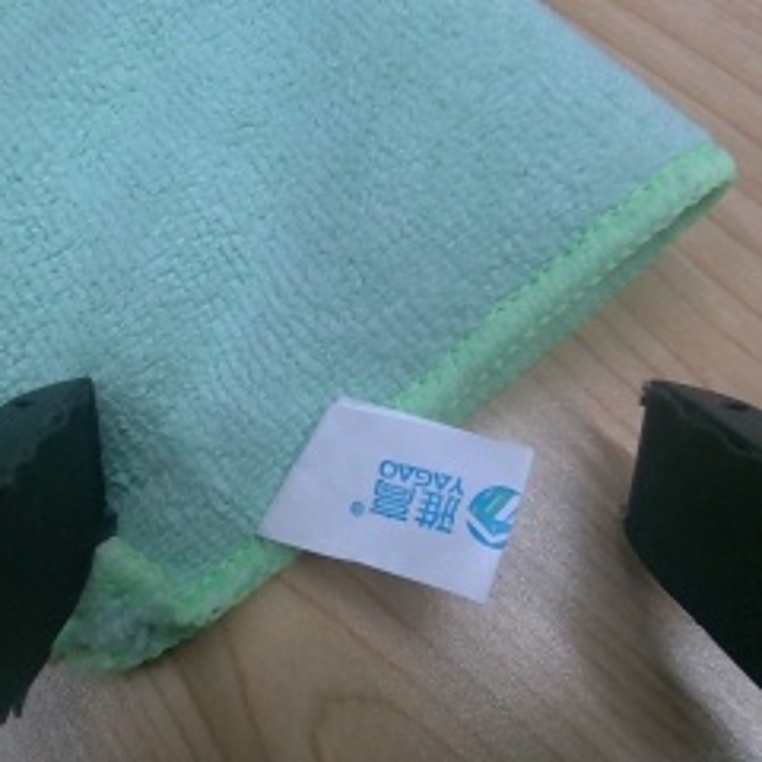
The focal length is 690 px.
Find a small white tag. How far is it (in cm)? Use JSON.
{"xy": [398, 493], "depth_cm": 9.3}
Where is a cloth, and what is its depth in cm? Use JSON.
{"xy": [255, 207], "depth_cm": 9.9}
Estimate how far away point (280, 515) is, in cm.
8.4
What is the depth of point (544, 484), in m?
0.105
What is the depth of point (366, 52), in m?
0.104
